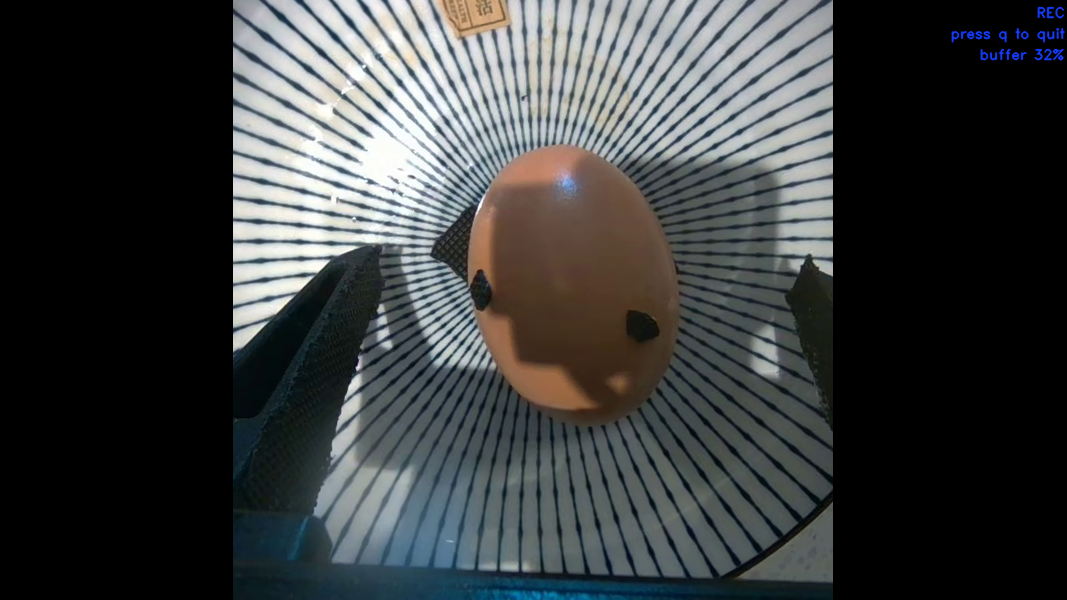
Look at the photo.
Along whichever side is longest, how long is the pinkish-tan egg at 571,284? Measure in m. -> 0.057
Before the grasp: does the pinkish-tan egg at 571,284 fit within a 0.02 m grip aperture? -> Nope.
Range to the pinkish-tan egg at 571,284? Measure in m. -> 0.097
